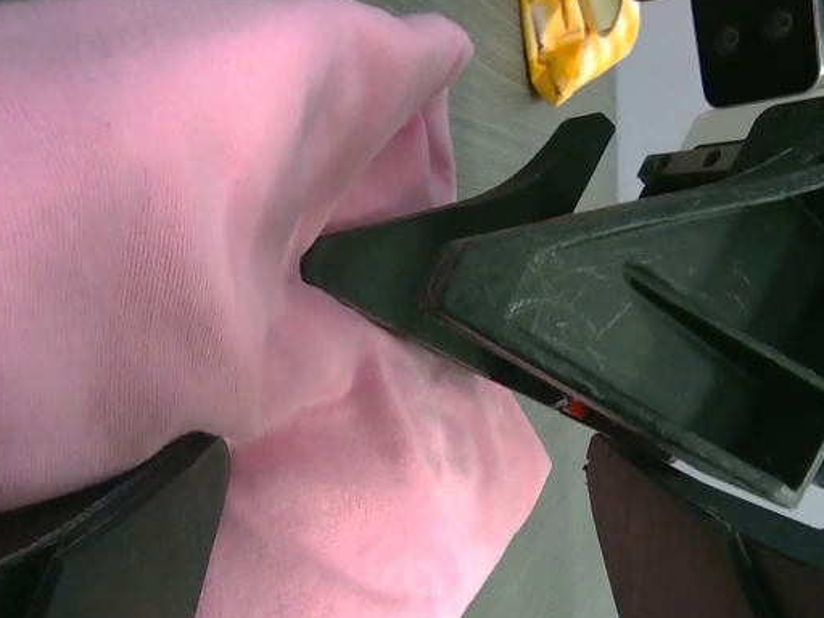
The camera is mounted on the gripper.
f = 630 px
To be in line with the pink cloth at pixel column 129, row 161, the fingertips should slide 39 mm left.
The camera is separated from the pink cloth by 92 mm.
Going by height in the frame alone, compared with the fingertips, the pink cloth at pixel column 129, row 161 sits higher.
